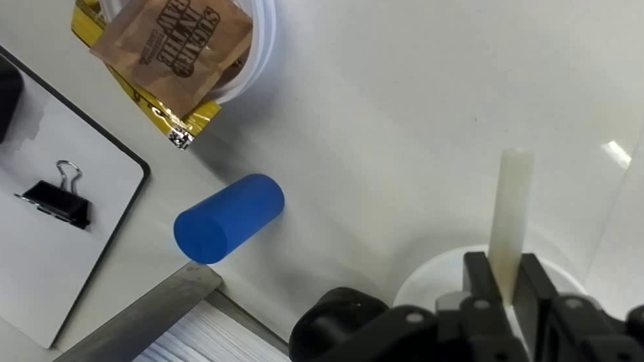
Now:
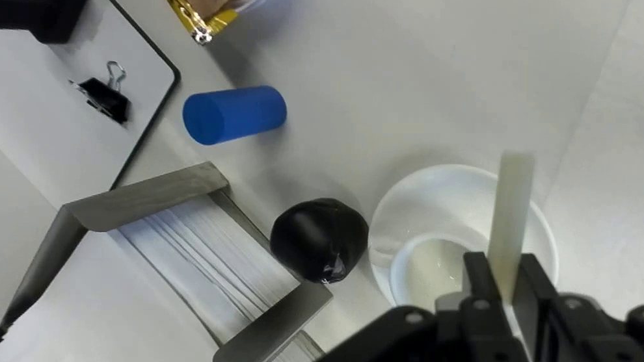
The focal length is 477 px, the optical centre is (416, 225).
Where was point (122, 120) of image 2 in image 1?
[84, 224]
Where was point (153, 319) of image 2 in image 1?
out of view
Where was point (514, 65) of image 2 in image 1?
[545, 136]
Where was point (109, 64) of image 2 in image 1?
[59, 164]
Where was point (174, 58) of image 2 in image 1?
[138, 150]
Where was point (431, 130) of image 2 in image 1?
[455, 208]
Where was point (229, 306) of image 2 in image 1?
out of view
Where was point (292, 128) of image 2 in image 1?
[292, 216]
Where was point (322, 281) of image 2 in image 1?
out of view
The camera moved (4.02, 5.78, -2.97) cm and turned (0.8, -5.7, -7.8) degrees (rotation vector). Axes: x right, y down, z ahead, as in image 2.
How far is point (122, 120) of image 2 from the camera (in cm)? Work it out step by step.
In image 1: (84, 224)
Lens distortion: small
Without the rotation = (84, 224) rotated by (-0.8, 5.7, 7.8) degrees = (153, 191)
Shift in y = 191 − 120 = 71 px
Pixels from centre = 191 − 225 = -34 px
Depth = (focal length × move down − pixels from centre × move ahead) ÷ shift = (477 × 5.78 − (-34) × (-2.97)) ÷ 71 = (2757.06 − 100.98) ÷ 71 = 2656.08 ÷ 71 = 37.4 cm
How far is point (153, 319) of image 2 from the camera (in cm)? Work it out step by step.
In image 1: out of view, so can't triangulate
Estimated depth ≈ 30.3 cm
